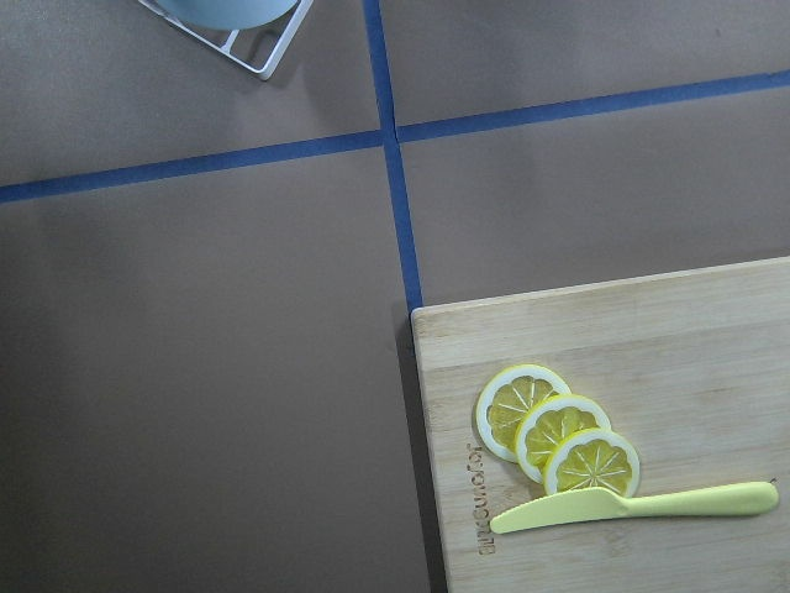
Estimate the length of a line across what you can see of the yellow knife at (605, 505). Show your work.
Real size: about 16.7 cm
Edges: (503, 513), (776, 493)
Apparent size = sqrt((776 - 503)^2 + (513 - 493)^2) = 274 px
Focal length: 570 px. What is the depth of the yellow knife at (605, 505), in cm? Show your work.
Depth = focal length * real size / apparent size = 570 * 16.7 / 274 = 34.7 cm
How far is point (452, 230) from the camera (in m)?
0.358
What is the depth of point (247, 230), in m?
0.357
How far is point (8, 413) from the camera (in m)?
0.361
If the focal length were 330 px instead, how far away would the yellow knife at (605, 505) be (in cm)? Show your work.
Depth = focal length * real size / apparent size = 330 * 16.7 / 274 = 20.1 cm
